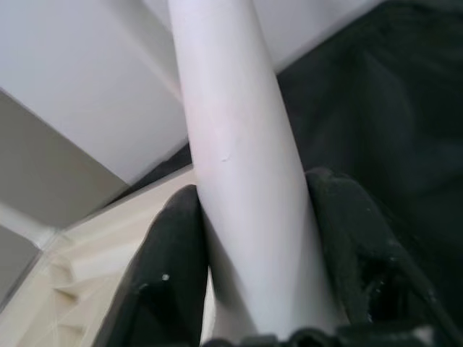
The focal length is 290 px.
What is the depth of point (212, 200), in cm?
7.6
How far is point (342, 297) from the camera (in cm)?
6.4
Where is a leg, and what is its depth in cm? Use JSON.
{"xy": [239, 181], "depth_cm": 7.5}
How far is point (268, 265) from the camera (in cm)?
6.9
